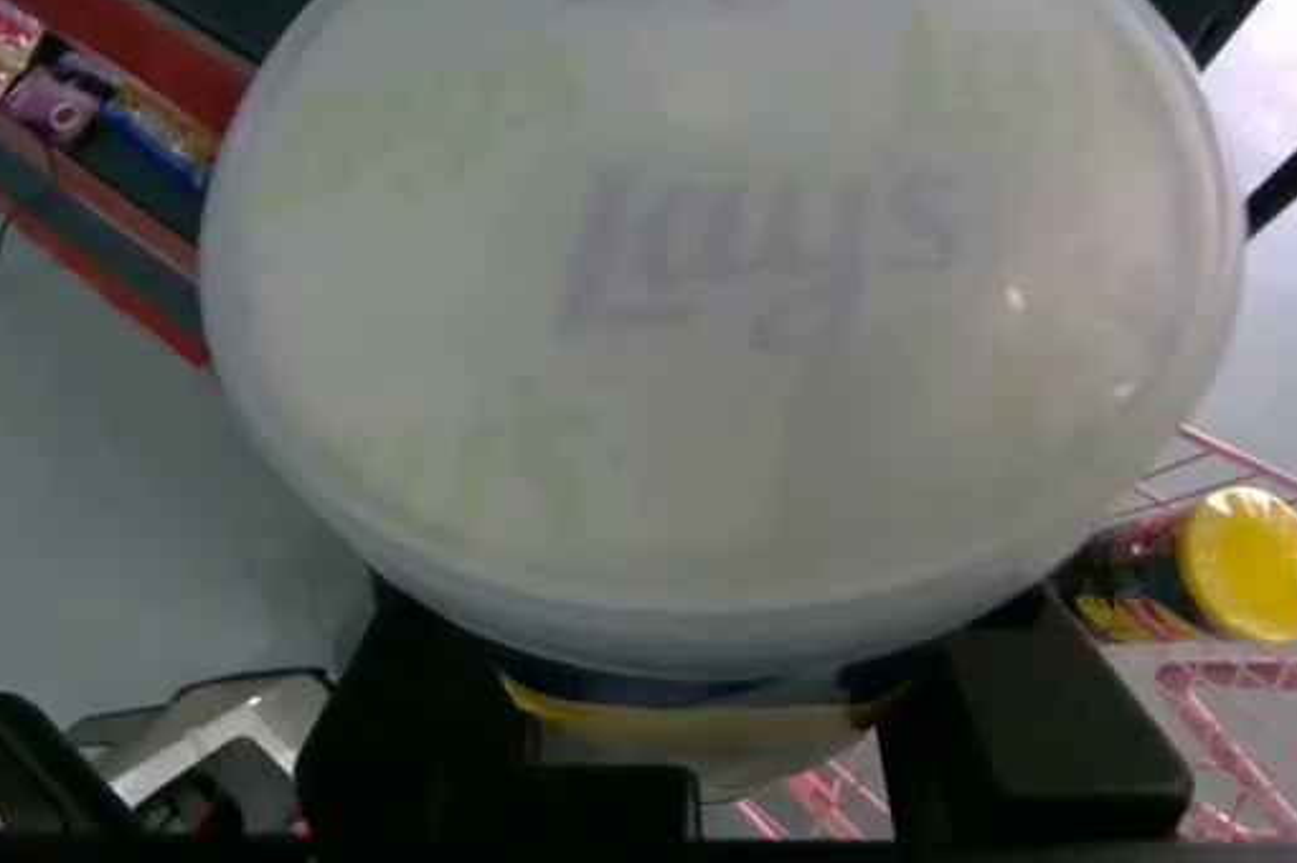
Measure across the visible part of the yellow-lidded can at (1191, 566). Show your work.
True size ≈ 6.8 cm
Opposite edges: (1191, 503), (1191, 640)
Apparent size = 640 - 503 = 137 px
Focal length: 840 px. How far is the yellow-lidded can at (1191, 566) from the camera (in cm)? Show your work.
Distance from the camera = focal length × true size / apparent size = 840 × 6.8 / 137 = 41.7 cm
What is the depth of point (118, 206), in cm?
85.8
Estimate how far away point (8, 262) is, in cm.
134.2
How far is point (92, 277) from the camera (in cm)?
130.3
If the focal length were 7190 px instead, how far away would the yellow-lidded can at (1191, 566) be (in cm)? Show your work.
Distance from the camera = focal length × true size / apparent size = 7190 × 6.8 / 137 = 356.9 cm
